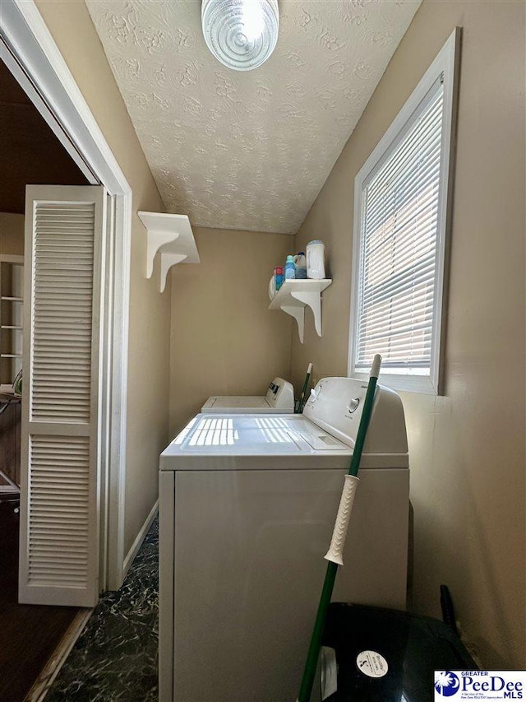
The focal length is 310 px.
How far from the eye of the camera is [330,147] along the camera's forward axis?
69.2 inches

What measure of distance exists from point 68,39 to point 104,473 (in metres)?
1.67

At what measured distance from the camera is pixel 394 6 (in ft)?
3.43

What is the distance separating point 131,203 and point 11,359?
6.98ft

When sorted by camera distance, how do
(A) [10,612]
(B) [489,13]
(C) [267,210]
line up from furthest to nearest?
(C) [267,210] → (A) [10,612] → (B) [489,13]

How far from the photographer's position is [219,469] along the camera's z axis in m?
0.87

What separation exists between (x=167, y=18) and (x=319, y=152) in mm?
969

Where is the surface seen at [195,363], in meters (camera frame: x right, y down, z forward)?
(-0.63, 0.11, 2.91)

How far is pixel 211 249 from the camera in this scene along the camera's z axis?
2.92m

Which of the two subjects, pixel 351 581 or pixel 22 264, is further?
pixel 22 264

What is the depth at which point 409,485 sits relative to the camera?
103 centimetres

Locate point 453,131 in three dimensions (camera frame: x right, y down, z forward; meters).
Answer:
(0.53, -0.62, 0.88)

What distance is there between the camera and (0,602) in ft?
4.97

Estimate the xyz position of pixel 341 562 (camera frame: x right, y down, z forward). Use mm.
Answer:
(188, 507, 754)

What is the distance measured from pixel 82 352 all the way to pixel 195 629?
4.00ft

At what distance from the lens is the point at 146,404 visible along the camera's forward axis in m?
2.08

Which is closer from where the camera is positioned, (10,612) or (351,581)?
(351,581)

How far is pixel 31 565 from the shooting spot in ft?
4.96

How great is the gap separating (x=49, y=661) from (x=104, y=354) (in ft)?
4.05

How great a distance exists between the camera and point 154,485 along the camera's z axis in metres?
2.36

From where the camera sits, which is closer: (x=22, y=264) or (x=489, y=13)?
(x=489, y=13)

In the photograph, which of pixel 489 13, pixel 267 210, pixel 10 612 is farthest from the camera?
pixel 267 210

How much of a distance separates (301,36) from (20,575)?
2.58 meters
